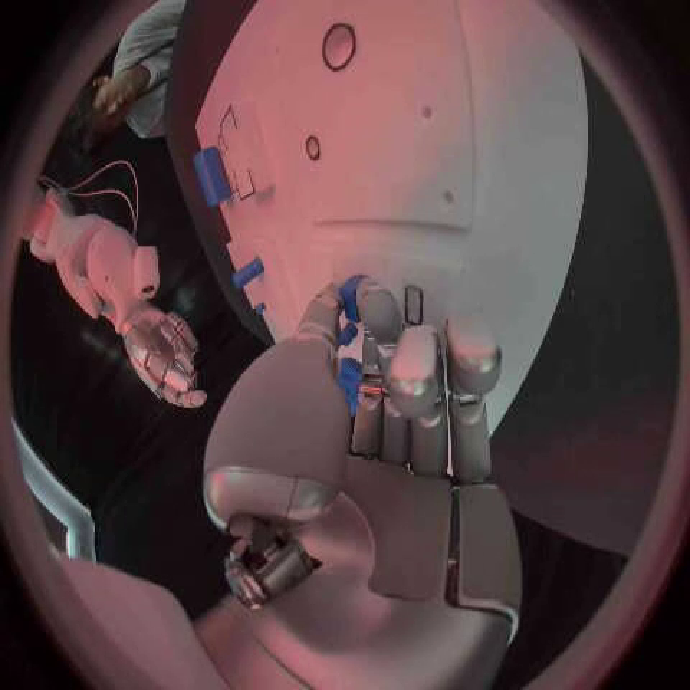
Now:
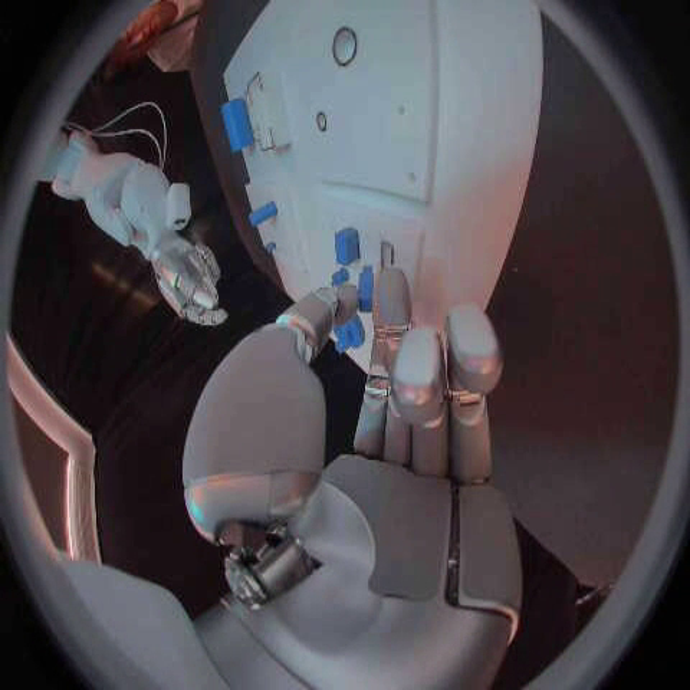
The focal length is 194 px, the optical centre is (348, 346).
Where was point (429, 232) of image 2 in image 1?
[468, 266]
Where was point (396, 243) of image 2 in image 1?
[425, 285]
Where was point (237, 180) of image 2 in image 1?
[217, 240]
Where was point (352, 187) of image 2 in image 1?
[359, 224]
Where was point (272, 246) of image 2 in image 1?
[261, 307]
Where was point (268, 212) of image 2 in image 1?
[253, 270]
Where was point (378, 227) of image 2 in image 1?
[399, 269]
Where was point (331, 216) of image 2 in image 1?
[332, 264]
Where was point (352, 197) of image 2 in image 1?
[360, 237]
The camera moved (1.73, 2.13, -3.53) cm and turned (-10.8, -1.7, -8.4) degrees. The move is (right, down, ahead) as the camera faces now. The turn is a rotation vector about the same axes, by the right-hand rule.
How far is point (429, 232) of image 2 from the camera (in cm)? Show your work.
Match in image 1: (468, 266)
Lens distortion: too large to triangulate
Depth by eye ≈ 11.2 cm
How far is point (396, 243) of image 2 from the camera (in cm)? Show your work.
Match in image 1: (425, 285)
Lens distortion: too large to triangulate
Depth by eye ≈ 13.3 cm
